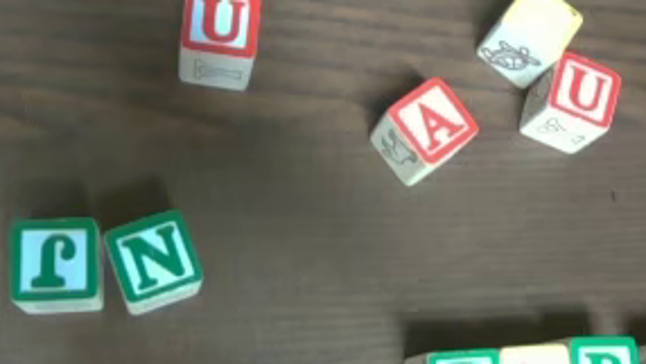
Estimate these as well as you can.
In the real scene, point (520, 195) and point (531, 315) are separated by 55 mm, point to point.
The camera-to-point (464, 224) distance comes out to 330 mm.
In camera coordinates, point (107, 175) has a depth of 303 mm.
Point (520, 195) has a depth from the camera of 340 mm.
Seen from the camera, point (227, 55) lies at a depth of 298 mm.
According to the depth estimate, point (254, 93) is 327 mm from the camera.
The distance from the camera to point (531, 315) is 323 mm.
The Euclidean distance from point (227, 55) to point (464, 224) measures 127 mm.
